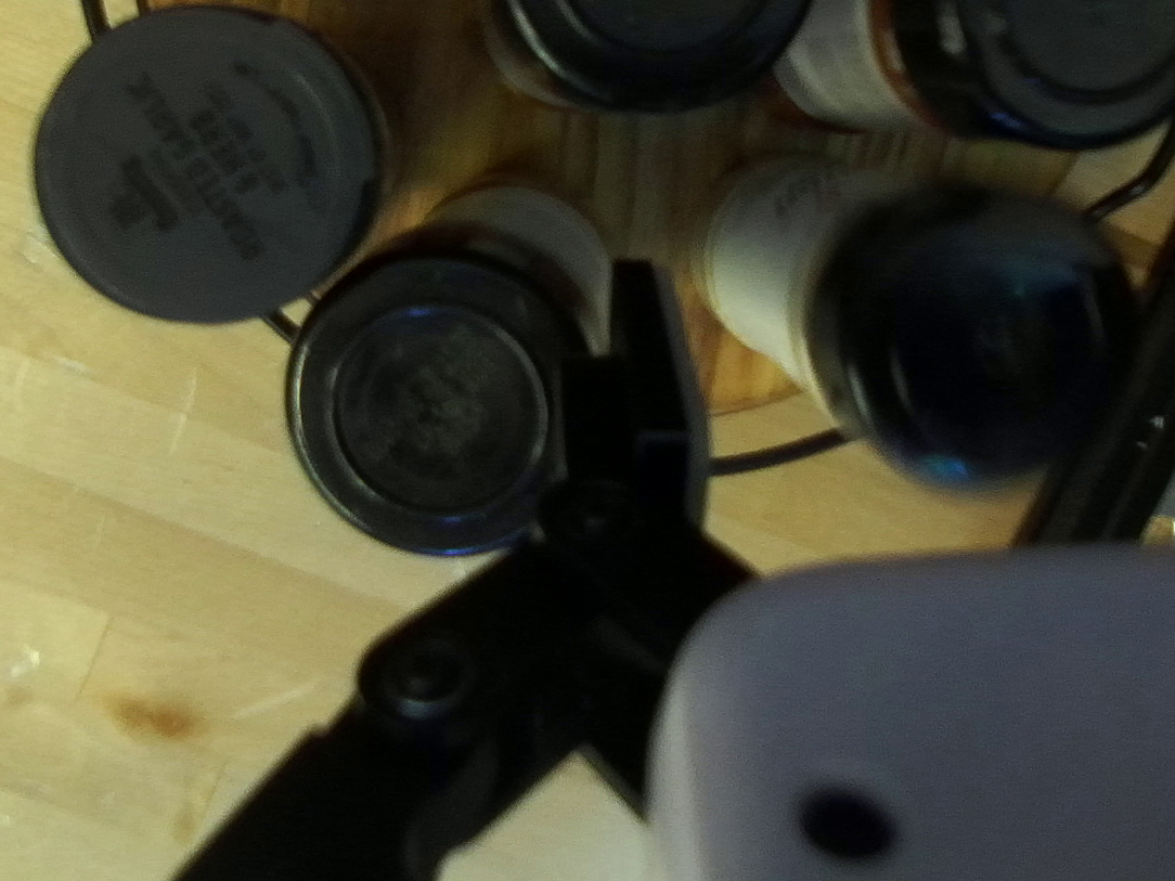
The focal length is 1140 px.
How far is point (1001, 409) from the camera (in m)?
0.173
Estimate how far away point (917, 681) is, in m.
0.072
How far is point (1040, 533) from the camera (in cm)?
31.0
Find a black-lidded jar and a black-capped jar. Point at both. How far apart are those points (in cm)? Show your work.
Black-lidded jar: at (208, 154), depth ≈ 14.2 cm
Black-capped jar: at (1024, 12), depth ≈ 15.1 cm
Difference across the image ≈ 10.7 cm
Depth difference = 15.1 − 14.2 = 0.9 cm
Straight-line distance = √(difference across the image² + depth difference²) = √(10.7² + 0.9²) = 10.7 cm
